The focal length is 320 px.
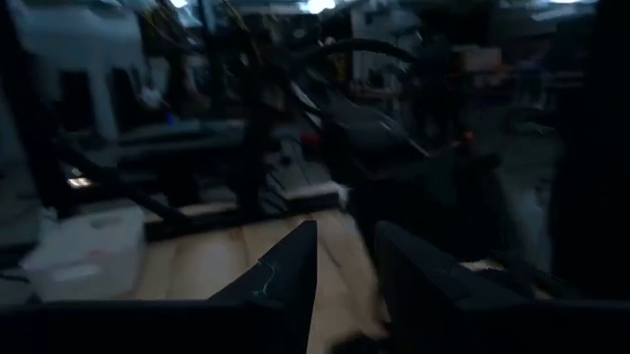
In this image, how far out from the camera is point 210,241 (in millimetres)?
663

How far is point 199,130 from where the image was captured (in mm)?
1041

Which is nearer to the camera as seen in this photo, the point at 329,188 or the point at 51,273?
the point at 51,273

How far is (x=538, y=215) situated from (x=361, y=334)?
2.742 metres

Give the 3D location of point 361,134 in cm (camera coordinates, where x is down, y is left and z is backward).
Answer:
(-4.0, -4.0, -29.3)

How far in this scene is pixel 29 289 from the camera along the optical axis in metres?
0.516

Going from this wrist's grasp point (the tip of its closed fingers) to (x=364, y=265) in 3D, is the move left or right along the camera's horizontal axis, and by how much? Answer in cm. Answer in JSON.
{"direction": "right", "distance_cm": 6.9}

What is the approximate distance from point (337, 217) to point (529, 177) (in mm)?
3378

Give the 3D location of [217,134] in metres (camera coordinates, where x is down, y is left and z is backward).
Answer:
(-0.147, 0.337, -1.064)

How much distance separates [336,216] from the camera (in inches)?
29.22

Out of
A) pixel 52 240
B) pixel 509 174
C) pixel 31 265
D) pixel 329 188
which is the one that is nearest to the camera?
pixel 31 265

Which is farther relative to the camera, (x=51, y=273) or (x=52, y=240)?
(x=52, y=240)

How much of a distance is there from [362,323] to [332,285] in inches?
3.53

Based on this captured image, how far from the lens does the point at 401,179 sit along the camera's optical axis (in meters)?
0.235

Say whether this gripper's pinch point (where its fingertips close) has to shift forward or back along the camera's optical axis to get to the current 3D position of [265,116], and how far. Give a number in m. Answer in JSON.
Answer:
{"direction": "forward", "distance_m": 0.416}

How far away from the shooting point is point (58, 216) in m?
0.599

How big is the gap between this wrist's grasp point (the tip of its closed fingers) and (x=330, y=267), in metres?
0.456

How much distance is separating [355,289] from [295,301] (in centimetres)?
45.4

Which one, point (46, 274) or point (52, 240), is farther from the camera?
point (52, 240)

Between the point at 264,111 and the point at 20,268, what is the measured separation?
55.7 cm

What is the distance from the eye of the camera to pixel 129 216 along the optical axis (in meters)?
0.637

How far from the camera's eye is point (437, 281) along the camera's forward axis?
6.4 centimetres

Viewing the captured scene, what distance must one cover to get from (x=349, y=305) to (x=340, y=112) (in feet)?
0.918

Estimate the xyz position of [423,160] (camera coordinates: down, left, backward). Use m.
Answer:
(-0.013, -0.076, -0.231)

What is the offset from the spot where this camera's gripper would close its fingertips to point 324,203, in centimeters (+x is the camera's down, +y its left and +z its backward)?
(4.2, -0.5, -68.0)

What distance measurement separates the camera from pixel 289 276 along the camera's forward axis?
0.066 meters

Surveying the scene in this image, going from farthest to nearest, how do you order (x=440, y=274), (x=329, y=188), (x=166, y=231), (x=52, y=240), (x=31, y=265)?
(x=329, y=188) > (x=166, y=231) > (x=52, y=240) > (x=31, y=265) > (x=440, y=274)
